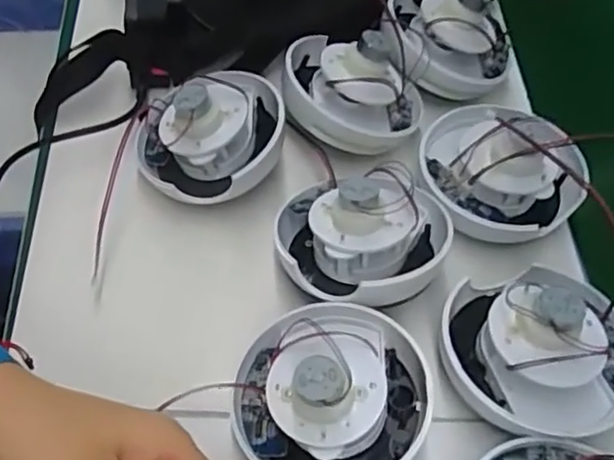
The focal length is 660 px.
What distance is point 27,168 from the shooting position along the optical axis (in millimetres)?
741

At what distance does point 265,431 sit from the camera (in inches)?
14.26

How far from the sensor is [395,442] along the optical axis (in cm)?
36.9

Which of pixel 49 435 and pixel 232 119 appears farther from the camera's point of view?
pixel 232 119

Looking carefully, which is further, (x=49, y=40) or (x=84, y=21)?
(x=49, y=40)

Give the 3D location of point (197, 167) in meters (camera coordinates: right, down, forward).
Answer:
(-0.078, -0.044, 0.453)

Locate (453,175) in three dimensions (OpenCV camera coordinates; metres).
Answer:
(0.094, -0.035, 0.458)

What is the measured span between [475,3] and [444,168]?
0.14 m

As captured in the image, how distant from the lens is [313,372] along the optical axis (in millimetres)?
331

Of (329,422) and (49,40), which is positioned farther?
(49,40)

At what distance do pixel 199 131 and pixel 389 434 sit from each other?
0.732 feet

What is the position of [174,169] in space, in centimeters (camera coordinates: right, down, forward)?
(-9.7, -4.3, 46.5)

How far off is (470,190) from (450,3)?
0.15 meters

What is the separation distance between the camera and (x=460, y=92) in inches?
20.60

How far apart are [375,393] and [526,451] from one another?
0.09 m

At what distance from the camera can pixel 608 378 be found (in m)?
0.40

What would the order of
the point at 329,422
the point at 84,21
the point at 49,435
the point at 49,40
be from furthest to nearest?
the point at 49,40
the point at 84,21
the point at 329,422
the point at 49,435

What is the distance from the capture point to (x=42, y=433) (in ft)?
0.90

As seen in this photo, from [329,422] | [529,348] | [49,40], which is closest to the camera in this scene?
[329,422]

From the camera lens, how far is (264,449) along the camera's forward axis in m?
0.36

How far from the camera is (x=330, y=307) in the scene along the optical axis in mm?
392

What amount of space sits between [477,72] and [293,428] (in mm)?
327
